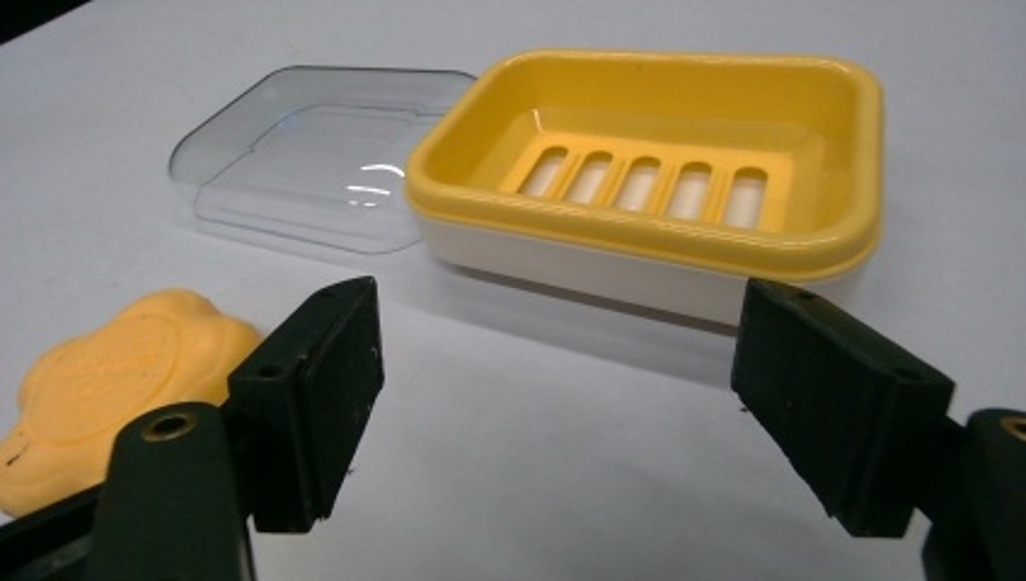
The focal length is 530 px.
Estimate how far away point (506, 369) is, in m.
0.15
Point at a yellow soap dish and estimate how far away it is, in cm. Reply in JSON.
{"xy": [640, 177], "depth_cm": 18.5}
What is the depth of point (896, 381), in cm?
6.3
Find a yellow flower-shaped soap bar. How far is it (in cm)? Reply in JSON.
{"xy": [158, 359], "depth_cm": 12.7}
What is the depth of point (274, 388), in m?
0.06
